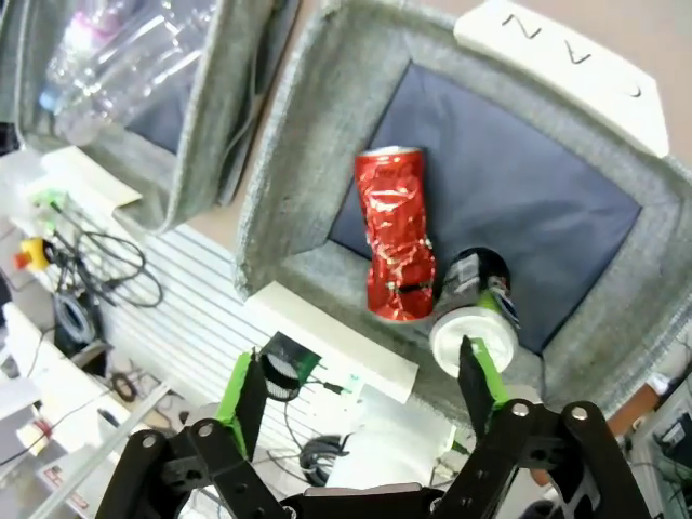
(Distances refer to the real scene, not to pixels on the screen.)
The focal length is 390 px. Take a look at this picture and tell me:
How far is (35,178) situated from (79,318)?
12.13 inches

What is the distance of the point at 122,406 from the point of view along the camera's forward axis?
733 millimetres

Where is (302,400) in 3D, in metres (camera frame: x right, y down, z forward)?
(-0.076, 0.230, 0.649)

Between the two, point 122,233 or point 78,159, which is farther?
point 122,233

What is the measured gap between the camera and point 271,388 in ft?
1.692

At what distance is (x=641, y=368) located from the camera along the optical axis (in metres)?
0.203

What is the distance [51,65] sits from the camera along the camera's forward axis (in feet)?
1.017

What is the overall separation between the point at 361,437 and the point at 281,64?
379 mm

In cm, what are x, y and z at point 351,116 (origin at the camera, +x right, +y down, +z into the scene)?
(0.4, -11.0, 27.3)

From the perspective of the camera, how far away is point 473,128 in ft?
0.866

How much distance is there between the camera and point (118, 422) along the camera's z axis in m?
0.743

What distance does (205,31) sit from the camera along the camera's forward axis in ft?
0.952

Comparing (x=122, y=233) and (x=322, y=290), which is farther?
(x=122, y=233)

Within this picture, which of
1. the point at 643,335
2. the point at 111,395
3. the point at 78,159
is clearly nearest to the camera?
the point at 643,335

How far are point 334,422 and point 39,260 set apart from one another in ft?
2.344

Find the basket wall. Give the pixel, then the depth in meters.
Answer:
(304, 195), 0.300 meters

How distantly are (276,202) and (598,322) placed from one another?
26.6 centimetres

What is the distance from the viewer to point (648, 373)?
0.196 metres
